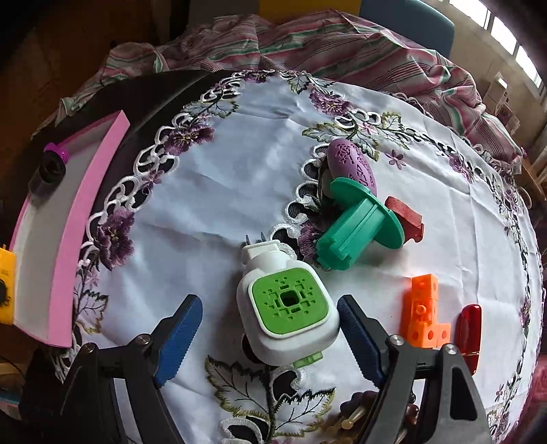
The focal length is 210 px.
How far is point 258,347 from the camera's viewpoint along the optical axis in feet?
0.317

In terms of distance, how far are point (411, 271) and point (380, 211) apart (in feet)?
0.225

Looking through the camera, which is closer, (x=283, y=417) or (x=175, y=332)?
(x=175, y=332)

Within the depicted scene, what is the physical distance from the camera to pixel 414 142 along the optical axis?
224mm

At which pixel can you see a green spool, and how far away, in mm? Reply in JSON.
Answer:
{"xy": [356, 232], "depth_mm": 131}

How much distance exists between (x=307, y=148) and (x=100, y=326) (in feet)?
0.860

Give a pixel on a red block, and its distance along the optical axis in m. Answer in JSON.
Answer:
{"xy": [405, 215], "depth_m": 0.144}

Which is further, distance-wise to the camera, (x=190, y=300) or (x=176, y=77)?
(x=176, y=77)

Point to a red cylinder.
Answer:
(468,328)

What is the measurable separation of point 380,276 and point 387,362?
0.106 meters

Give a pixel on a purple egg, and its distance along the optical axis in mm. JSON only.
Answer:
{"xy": [352, 164], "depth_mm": 168}

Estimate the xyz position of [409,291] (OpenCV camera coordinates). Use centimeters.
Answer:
(12.2, 4.6, 14.8)

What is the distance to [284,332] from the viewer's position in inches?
3.72

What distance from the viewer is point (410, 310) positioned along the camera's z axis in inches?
5.56

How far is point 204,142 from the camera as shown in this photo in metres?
0.205

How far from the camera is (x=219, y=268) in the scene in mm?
152

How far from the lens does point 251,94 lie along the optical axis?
0.249 m

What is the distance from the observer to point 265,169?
19.2 cm

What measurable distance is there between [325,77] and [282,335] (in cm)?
53.1

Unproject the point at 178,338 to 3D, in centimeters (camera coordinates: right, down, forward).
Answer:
(-4.0, 4.5, 8.1)

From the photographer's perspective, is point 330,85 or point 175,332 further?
point 330,85

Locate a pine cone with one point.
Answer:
(359, 410)

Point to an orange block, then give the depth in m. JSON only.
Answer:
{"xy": [422, 314], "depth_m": 0.121}
